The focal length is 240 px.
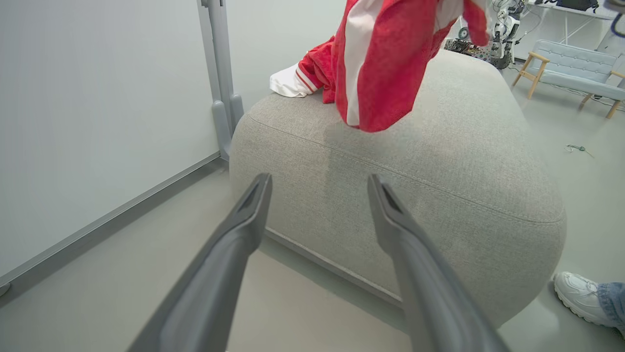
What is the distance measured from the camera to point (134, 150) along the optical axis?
53.0cm

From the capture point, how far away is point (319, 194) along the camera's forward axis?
379 mm

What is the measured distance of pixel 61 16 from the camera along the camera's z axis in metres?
0.345

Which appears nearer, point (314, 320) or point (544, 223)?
point (544, 223)

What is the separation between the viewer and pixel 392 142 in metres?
0.361

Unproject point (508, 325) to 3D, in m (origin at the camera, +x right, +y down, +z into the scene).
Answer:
(0.421, 0.340, 0.485)

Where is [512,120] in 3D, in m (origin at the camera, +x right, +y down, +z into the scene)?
(0.385, -0.091, 0.446)

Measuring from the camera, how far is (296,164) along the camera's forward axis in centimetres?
38.6

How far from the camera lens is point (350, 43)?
8.83 inches

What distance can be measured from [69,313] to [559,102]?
11.054 feet

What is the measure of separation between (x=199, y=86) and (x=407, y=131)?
531 millimetres

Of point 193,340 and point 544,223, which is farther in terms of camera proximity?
point 544,223

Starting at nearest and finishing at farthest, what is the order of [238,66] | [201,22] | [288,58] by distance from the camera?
[201,22], [238,66], [288,58]

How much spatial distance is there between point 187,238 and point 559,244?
27.42 inches

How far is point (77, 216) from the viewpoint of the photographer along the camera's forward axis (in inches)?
18.66

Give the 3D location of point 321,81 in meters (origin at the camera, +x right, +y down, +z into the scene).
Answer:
(0.015, -0.160, 0.442)

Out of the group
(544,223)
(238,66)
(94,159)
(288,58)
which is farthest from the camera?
(288,58)

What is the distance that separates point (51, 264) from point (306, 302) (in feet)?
1.864

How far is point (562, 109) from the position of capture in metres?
1.994

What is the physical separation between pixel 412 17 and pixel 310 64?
26.0cm

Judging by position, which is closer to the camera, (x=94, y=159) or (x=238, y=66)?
(x=94, y=159)

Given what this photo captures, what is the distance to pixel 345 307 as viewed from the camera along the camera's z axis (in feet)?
1.616

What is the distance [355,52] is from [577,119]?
276.5cm
